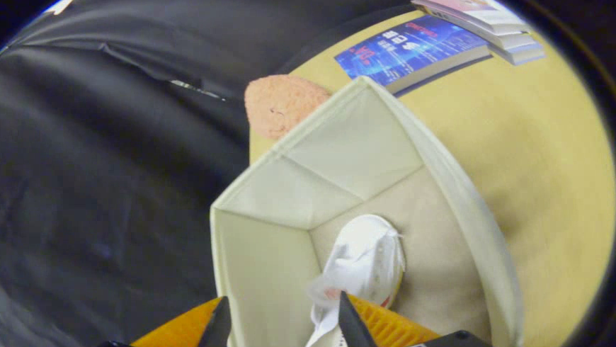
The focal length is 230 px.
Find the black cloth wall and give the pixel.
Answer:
(59, 183)

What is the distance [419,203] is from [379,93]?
161 mm

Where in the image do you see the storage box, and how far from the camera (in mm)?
(264, 261), 214 mm

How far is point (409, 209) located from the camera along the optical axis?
249 mm

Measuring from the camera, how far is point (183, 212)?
19.24 inches

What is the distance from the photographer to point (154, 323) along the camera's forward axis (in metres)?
0.282

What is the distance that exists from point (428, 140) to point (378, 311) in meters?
0.112

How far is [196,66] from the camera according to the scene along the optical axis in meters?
0.606

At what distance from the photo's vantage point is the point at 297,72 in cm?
56.1

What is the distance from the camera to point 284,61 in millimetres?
670

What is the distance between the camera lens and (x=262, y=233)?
238mm

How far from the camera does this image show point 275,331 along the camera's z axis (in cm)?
16.2

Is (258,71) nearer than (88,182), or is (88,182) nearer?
(88,182)

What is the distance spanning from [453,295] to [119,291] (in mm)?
537

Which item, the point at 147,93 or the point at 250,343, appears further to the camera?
the point at 147,93

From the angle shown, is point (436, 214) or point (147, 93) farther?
point (147, 93)

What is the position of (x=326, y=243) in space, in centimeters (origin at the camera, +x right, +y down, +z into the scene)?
(2.6, 10.4, 28.9)

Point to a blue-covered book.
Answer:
[413,48]

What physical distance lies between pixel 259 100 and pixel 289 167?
9.97 inches

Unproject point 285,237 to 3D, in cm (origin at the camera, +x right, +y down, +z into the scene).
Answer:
(-2.6, 8.7, 26.4)
